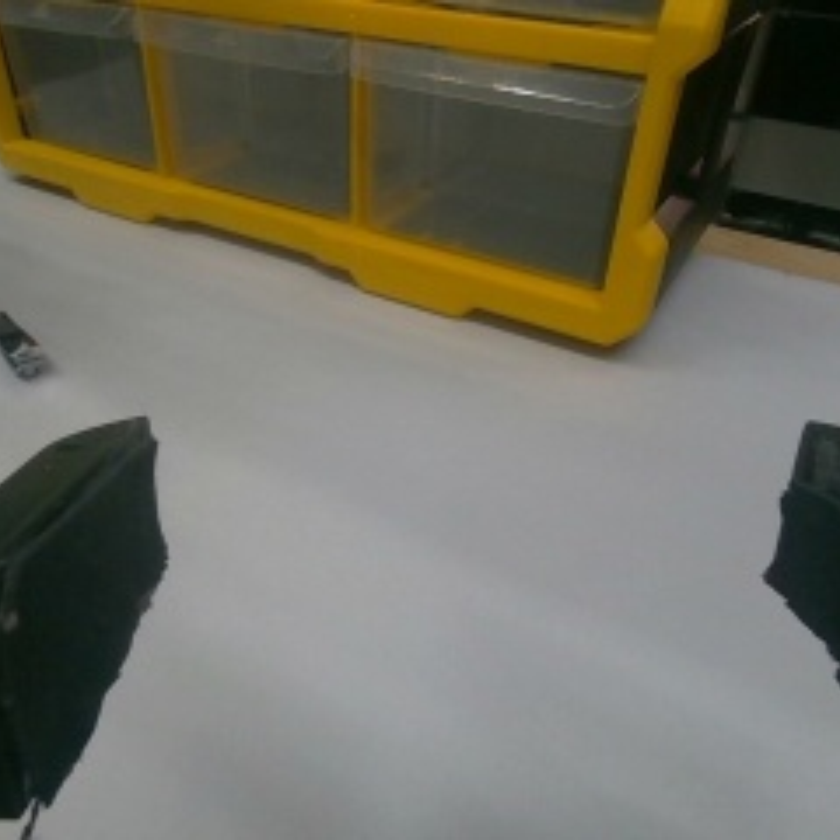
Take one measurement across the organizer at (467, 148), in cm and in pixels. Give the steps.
Actual size ≈ 38.9 cm
Opposite edges: (12, 171), (722, 171)
Size in pixels = 722 - 12 = 710 px
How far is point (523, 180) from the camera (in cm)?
29.7
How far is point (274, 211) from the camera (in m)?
0.36
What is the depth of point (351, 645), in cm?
19.4
